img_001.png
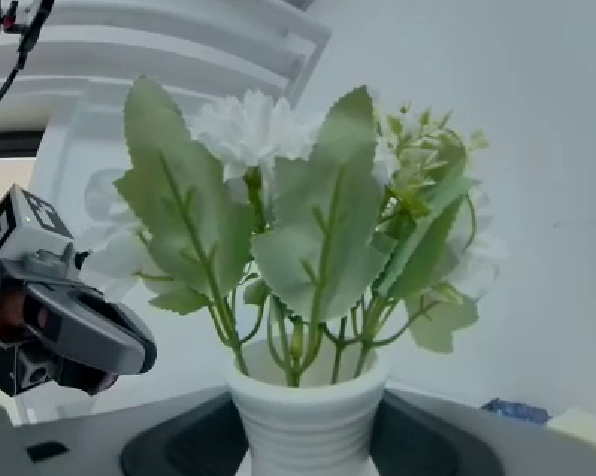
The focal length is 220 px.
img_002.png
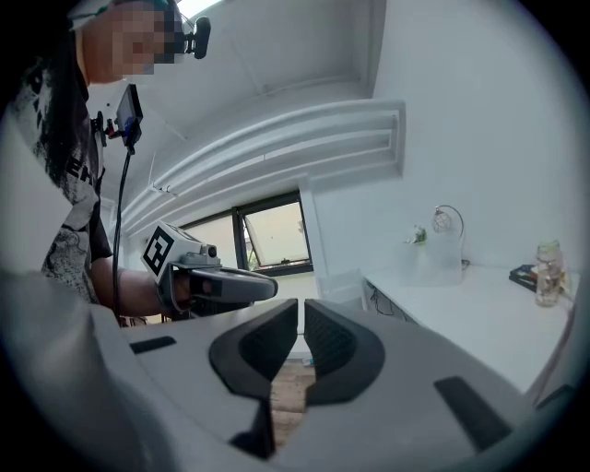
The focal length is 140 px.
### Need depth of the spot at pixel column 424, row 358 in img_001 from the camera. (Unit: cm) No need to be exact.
Around 38 cm.

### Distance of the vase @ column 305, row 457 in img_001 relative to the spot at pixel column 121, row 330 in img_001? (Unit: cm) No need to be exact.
Around 14 cm.

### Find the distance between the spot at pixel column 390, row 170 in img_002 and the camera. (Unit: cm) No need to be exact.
Around 115 cm.

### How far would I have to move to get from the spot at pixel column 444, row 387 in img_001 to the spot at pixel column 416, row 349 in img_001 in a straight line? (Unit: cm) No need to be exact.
Around 10 cm.

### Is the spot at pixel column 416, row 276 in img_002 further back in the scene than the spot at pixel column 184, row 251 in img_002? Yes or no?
Yes.

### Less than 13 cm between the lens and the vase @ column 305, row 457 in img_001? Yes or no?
Yes.

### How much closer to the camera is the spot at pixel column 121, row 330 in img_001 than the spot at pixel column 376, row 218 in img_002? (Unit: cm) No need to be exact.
103 cm.

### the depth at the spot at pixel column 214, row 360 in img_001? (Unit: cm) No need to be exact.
Around 43 cm.

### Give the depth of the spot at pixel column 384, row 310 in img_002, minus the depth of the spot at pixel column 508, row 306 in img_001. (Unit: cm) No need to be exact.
73 cm.

